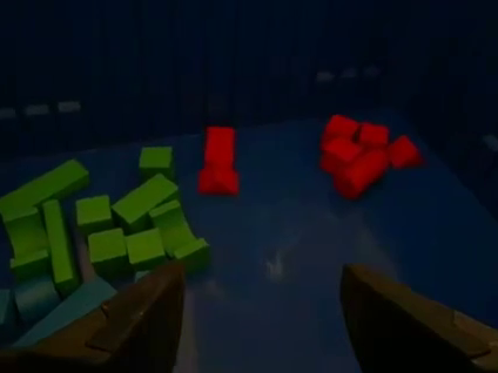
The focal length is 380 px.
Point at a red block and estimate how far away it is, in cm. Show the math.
Position in the image: (404, 154)
Edge pixels: (396, 140), (410, 167)
Apparent size = √((410 - 396)² + (167 - 140)²) = 30 px
Physical size ≈ 3.5 cm
Distance = focal length × physical size / apparent size = 380 × 3.5 / 30 = 44.3 cm
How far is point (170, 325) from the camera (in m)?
0.091
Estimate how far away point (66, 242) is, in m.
0.323
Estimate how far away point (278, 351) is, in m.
0.297
